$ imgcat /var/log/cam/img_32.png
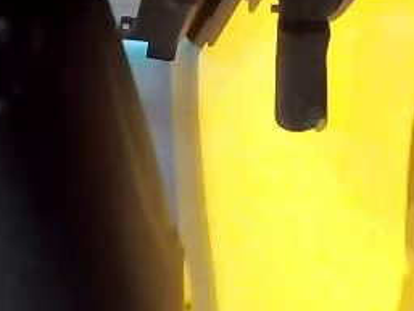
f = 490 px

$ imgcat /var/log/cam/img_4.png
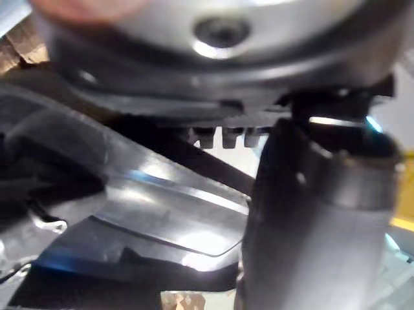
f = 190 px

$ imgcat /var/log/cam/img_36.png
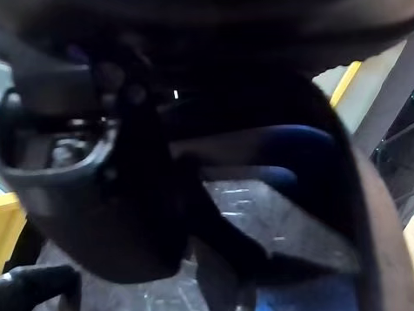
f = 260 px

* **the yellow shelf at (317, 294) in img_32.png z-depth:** 7 inches
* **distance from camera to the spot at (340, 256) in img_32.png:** 6 inches
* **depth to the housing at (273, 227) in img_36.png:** 3 inches
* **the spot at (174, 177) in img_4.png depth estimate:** 4 inches
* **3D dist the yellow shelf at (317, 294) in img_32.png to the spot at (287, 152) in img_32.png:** 2 inches
